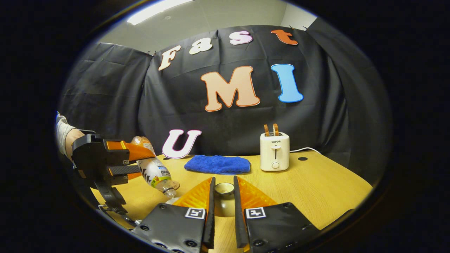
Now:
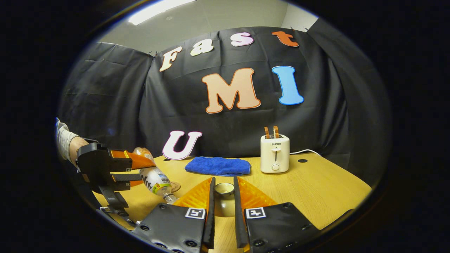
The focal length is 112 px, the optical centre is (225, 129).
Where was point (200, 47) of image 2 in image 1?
[198, 46]
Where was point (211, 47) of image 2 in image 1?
[210, 46]
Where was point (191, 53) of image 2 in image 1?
[190, 52]
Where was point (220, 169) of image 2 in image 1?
[220, 167]
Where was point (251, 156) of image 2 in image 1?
[250, 154]
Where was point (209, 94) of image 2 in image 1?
[208, 92]
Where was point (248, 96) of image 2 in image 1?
[247, 94]
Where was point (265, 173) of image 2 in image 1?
[265, 171]
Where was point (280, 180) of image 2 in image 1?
[280, 178]
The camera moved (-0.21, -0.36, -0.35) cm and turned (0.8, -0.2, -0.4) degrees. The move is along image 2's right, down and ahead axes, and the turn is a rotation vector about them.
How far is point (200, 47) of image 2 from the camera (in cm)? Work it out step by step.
Same point in image 1: (198, 46)
Lens distortion: too large to triangulate
Depth ≈ 82.6 cm
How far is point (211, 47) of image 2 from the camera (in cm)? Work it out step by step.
Same point in image 1: (210, 46)
Lens distortion: too large to triangulate
Depth ≈ 78.8 cm
